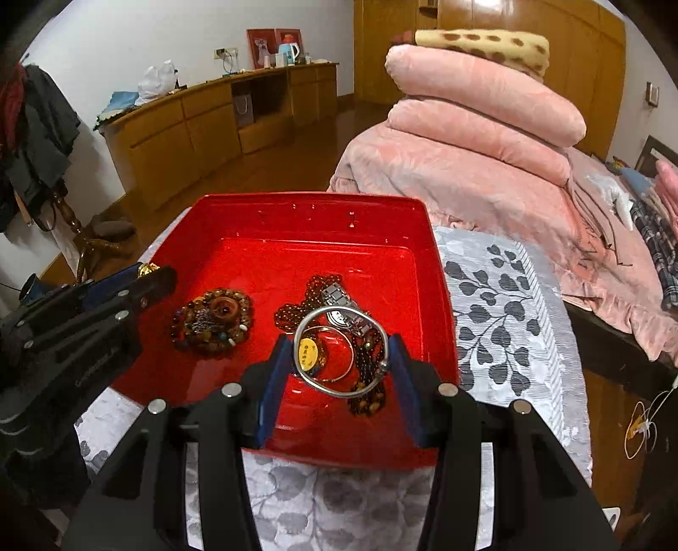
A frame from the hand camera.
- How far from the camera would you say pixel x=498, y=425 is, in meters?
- Maybe 0.062 meters.
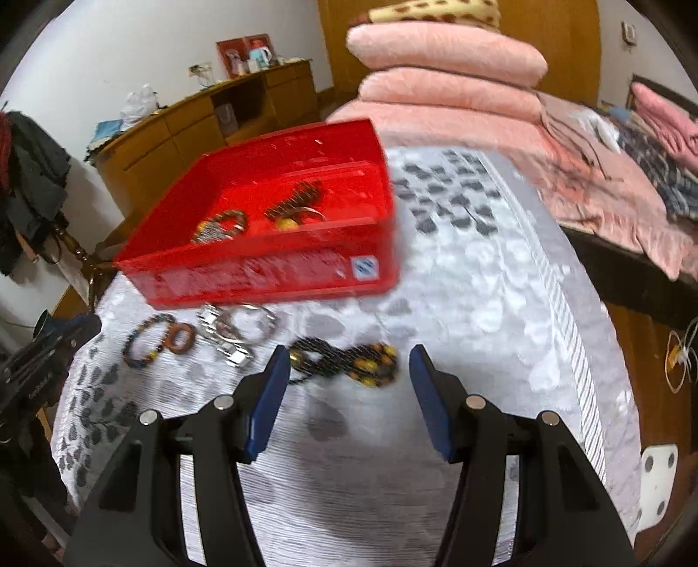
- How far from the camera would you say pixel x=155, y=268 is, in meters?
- Maybe 0.173 meters.
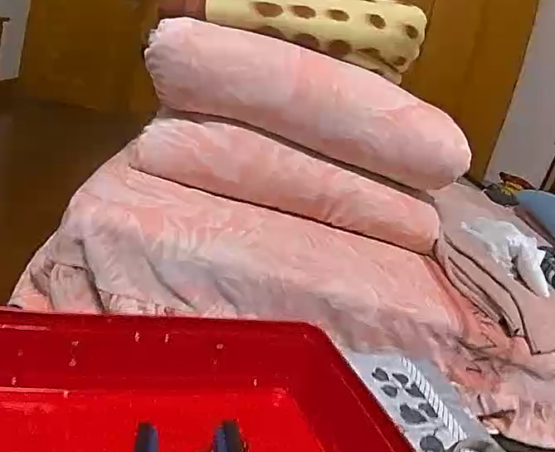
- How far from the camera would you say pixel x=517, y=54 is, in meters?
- Maybe 3.257 meters.
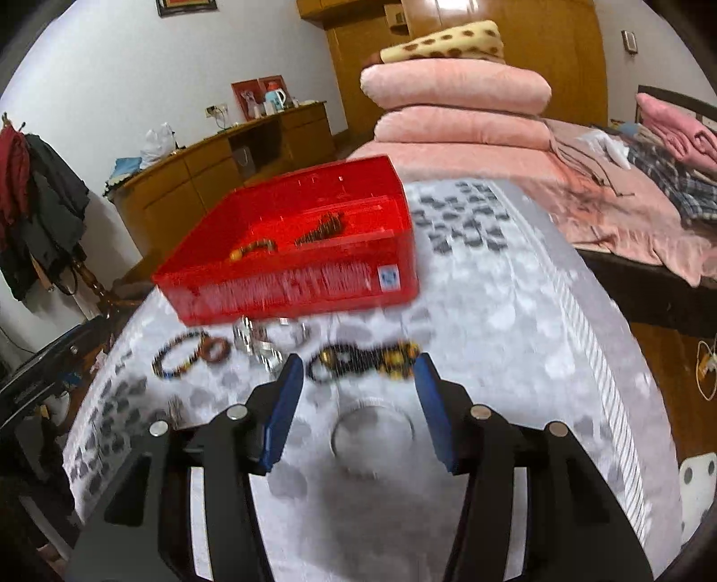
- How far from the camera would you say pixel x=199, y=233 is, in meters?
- Maybe 0.298 meters.
